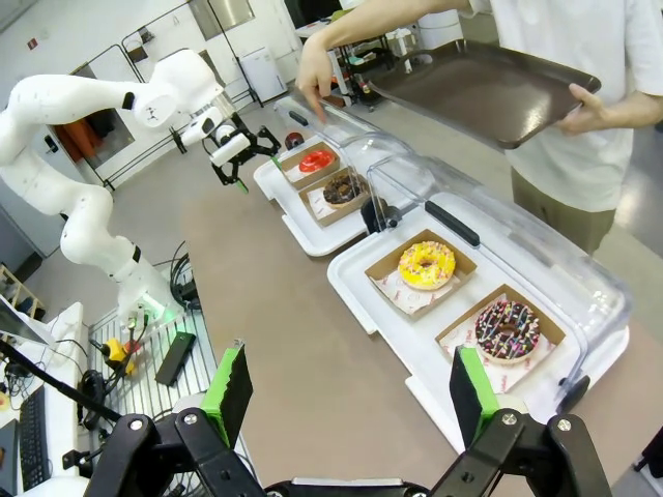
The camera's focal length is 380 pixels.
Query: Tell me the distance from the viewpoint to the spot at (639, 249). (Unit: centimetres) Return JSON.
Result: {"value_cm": 137.3}
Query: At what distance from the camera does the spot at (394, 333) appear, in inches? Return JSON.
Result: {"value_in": 22.3}
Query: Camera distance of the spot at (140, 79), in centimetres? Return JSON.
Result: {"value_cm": 338.7}
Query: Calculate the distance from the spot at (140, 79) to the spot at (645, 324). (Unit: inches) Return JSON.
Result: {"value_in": 181.7}
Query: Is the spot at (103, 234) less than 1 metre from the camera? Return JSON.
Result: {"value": true}
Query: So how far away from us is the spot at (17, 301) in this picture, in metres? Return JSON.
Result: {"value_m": 2.527}
